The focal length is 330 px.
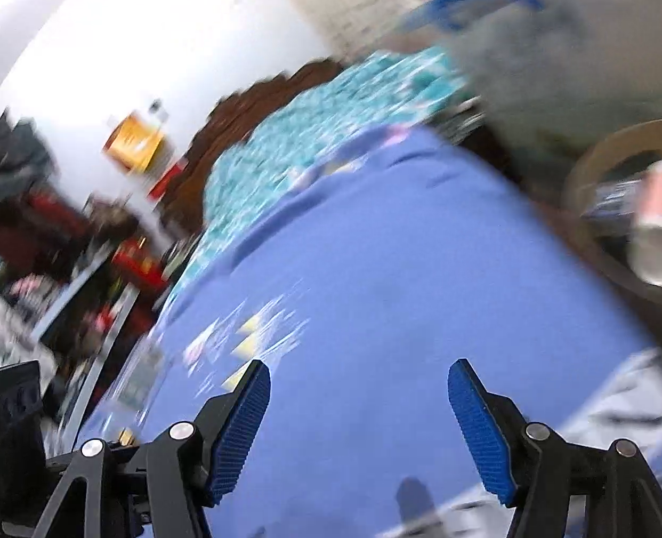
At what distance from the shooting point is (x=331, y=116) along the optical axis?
1.625 m

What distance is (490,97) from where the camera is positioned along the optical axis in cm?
40.5

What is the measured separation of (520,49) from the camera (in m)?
0.267

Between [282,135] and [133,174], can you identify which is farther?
[133,174]

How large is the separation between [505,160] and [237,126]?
2108 millimetres

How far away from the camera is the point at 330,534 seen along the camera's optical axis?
12.5cm

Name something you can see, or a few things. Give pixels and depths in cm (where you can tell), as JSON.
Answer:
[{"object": "beige trash bin", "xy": [592, 158], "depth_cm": 20.3}, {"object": "pink paper cup", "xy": [661, 222]}]

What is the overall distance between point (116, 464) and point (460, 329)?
0.556 feet

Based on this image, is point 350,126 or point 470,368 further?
point 350,126

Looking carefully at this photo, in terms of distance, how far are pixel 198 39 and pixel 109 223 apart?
1.503 metres

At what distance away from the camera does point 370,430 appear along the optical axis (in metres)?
0.161

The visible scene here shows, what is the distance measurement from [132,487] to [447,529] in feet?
0.383

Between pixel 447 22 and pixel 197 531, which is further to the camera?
pixel 447 22

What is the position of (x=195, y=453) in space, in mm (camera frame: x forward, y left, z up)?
(70, 36, -46)

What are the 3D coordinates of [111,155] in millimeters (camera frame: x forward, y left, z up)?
(2054, 1735, 903)

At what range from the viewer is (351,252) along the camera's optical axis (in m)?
0.324

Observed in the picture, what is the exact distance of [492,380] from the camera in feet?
0.441

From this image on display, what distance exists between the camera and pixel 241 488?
18.3cm
